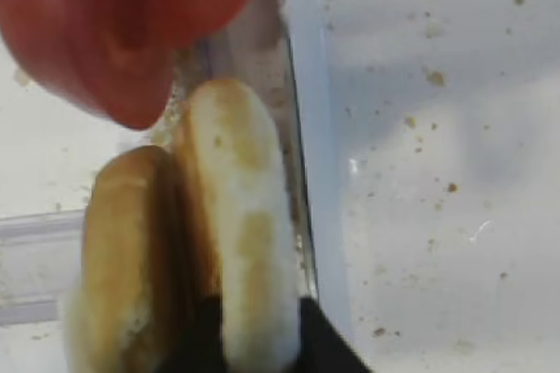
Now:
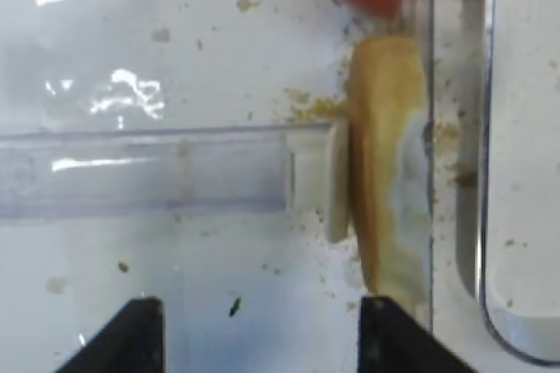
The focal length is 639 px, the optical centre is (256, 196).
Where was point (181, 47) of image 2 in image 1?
out of view
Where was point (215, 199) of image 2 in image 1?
[39, 300]
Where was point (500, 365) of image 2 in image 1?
out of view
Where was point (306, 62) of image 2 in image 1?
[111, 139]
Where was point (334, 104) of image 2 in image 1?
hidden
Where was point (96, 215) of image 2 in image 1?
out of view
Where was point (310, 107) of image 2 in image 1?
hidden
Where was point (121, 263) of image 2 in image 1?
out of view
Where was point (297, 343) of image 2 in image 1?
out of view
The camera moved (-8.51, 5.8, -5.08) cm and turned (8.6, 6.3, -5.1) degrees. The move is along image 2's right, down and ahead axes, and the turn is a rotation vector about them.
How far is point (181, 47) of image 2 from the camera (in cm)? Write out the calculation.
In image 1: out of view, so can't triangulate
Estimated depth ~ 24.4 cm
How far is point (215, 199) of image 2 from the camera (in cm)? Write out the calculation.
In image 1: (39, 300)
Lens distortion: small
Corrected for the turn = (39, 300) rotated by (-8.6, -6.3, 5.1) degrees = (-66, 384)
Shift in x = -66 - 215 = -281 px
Pixels from centre = -66 - 256 = -322 px
Depth = (focal length * move right - pixels from centre * move ahead) / shift = (639 * (-8.51) - (-322) * (-5.08)) / (-281) = (-5437.89 - 1635.76) / (-281) = -7073.65 / (-281) = 25.2 cm
